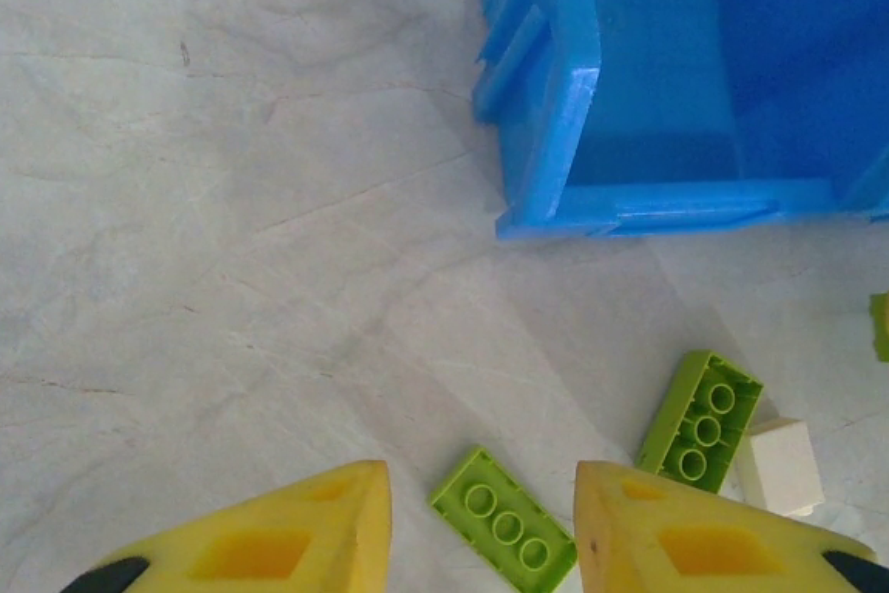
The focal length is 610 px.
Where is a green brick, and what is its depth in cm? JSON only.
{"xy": [522, 541], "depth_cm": 24.7}
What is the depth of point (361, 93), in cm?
26.9
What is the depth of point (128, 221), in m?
0.24
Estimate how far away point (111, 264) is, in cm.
23.5
